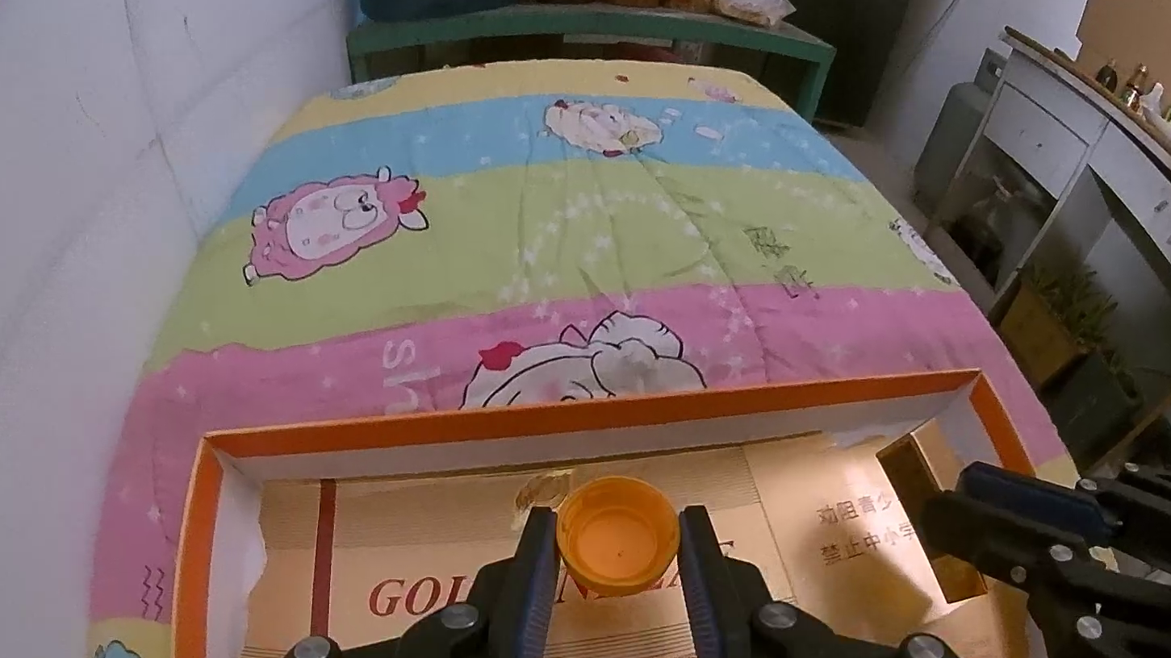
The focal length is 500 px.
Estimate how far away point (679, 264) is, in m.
0.236
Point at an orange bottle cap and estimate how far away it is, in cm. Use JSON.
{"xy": [619, 536], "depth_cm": 12.2}
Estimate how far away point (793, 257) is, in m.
0.253
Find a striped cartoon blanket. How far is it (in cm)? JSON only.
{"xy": [595, 218], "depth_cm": 25.2}
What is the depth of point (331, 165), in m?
0.276
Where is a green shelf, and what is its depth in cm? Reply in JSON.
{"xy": [595, 28], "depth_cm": 59.9}
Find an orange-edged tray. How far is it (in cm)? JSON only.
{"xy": [595, 413], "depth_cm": 14.6}
